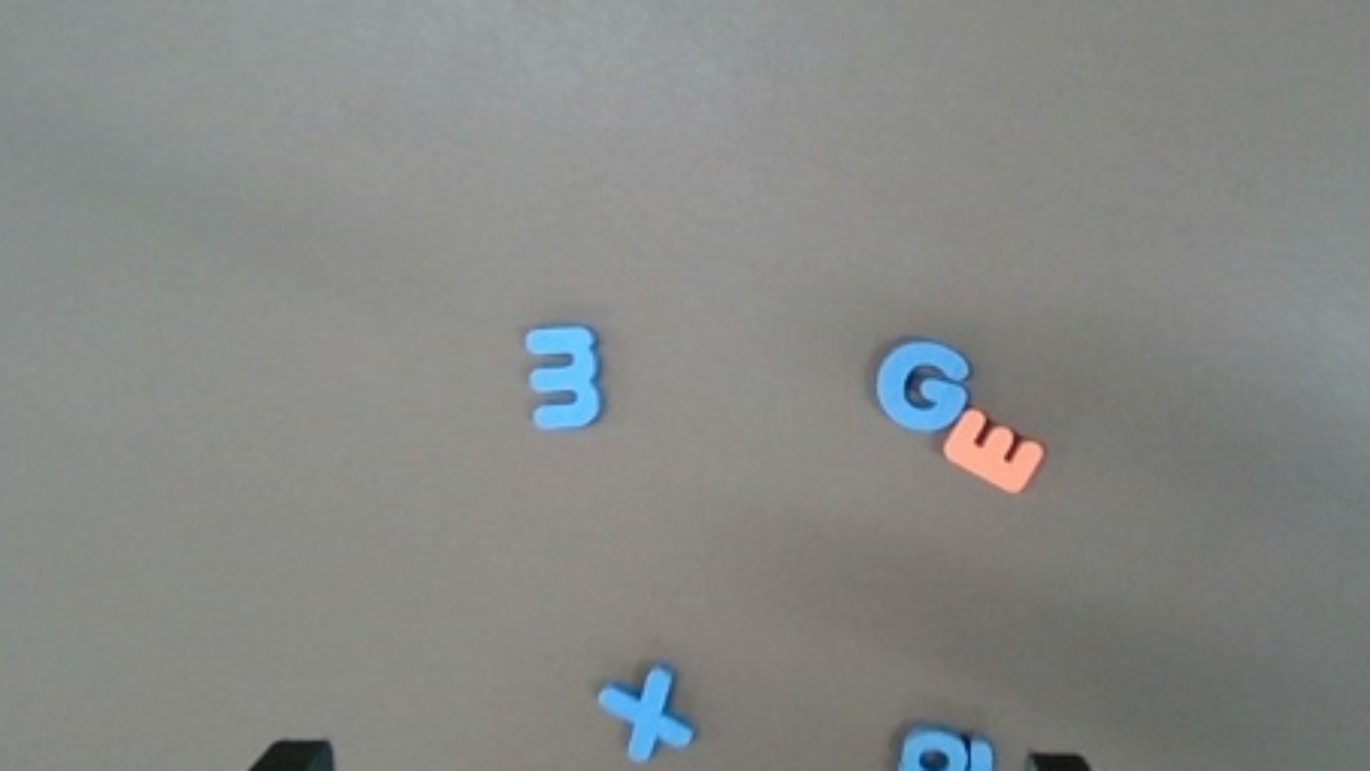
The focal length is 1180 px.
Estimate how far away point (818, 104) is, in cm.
41.2
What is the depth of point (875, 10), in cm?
40.6
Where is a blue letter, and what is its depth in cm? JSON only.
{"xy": [920, 406], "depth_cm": 42.3}
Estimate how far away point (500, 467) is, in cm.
44.1
